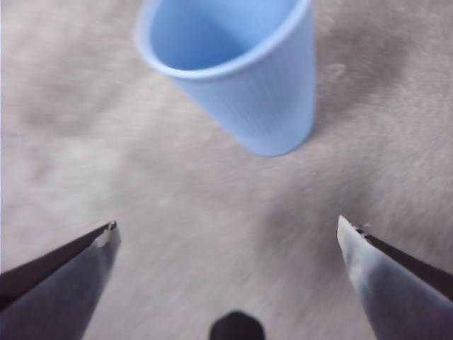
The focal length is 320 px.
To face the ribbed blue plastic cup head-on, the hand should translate 0.1 centimetres to the right and 6.3 centimetres up.
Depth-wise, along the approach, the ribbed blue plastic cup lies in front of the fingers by 1.5 centimetres.
